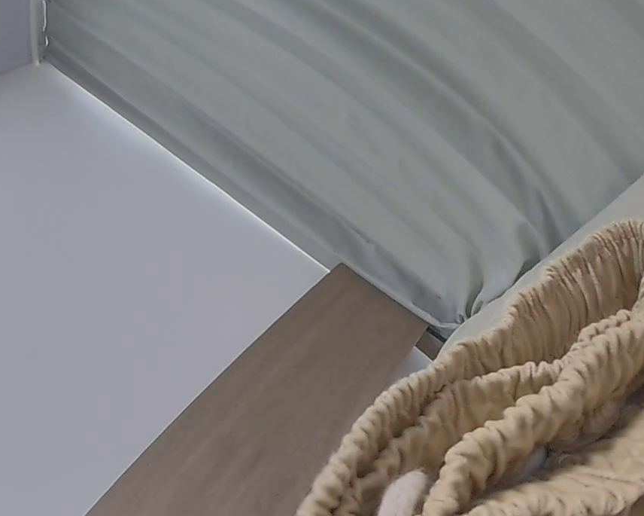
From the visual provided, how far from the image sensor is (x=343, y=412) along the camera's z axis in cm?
102.9

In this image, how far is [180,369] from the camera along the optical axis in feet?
3.458

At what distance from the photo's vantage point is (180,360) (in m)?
1.074

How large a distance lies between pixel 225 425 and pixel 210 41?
1214mm

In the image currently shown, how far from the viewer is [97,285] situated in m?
1.160

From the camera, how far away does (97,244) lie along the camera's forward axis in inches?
49.63

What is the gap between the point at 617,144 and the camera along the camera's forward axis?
760mm

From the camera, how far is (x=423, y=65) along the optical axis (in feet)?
3.214

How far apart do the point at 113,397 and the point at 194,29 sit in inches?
47.15

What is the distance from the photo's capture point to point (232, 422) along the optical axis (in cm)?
94.1

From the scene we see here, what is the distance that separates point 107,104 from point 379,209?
139.4 centimetres

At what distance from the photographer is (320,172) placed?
130.2 centimetres

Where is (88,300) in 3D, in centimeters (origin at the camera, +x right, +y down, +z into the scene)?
(-71.6, 10.0, 112.1)

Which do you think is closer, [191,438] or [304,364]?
[191,438]

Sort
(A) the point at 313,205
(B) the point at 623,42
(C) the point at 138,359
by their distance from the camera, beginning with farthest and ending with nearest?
1. (A) the point at 313,205
2. (C) the point at 138,359
3. (B) the point at 623,42

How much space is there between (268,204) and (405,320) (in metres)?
0.639

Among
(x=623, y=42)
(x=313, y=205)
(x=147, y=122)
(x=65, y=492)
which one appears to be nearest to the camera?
(x=623, y=42)

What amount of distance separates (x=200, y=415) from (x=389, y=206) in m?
0.819

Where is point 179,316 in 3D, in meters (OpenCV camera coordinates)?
(-0.438, 0.164, 1.169)

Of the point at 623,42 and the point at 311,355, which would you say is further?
the point at 311,355

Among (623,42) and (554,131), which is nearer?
(623,42)

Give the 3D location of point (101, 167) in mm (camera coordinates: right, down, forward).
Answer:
(-874, -382, 1491)

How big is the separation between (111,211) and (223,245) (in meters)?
0.428
